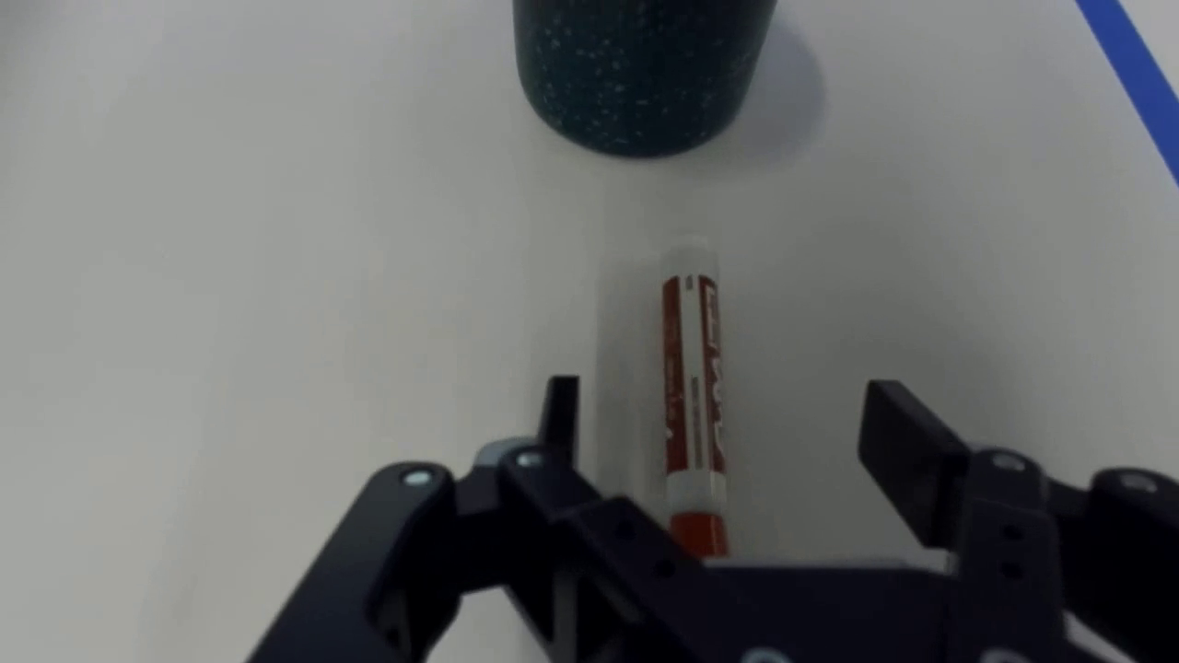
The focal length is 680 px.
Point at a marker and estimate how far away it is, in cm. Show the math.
Location: (694, 412)
Edge pixels: (664, 398), (721, 396)
Size in the image = sqrt((721 - 664)^2 + (398 - 396)^2) = 57 px
True size ≈ 1.7 cm
Depth = focal length * true size / size in the image = 680 * 1.7 / 57 = 20.3 cm
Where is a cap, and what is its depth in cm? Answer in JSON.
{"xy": [697, 528], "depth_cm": 18.4}
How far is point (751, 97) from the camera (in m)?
0.280
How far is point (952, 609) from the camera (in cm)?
7.7
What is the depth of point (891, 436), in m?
0.148
